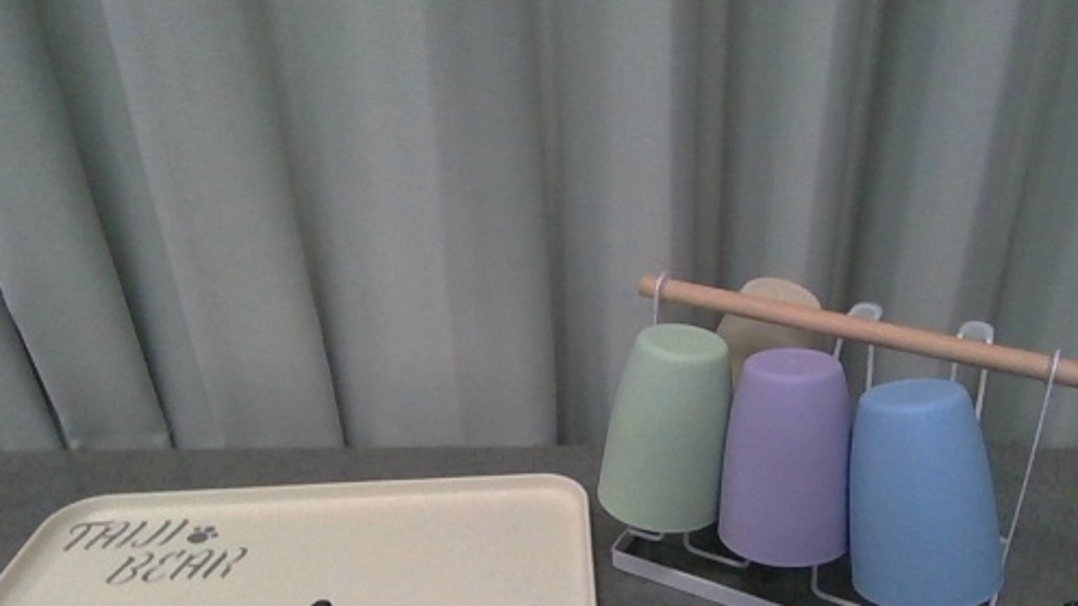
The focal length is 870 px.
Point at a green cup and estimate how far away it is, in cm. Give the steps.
Pixel: (663, 446)
Edges: (654, 531), (677, 324)
Size in the image = sqrt((677 - 654)^2 + (531 - 324)^2) = 208 px
Physical size ≈ 12.1 cm
Depth = focal length * physical size / size in the image = 870 * 12.1 / 208 = 50.6 cm
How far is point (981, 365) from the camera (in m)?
0.453
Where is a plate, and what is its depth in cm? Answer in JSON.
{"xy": [457, 581], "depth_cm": 55.1}
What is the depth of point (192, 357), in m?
0.662
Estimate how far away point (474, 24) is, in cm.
54.1
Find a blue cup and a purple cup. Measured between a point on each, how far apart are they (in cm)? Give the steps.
Blue cup: pixel (924, 522), depth ≈ 42.1 cm
Purple cup: pixel (790, 418), depth ≈ 44.4 cm
Difference in the image plane ≈ 8.0 cm
Depth difference = 44.4 - 42.1 = 2.3 cm
Distance = sqrt(difference in the image plane^2 + depth difference^2) = sqrt(8.0^2 + 2.3^2) = 8.3 cm
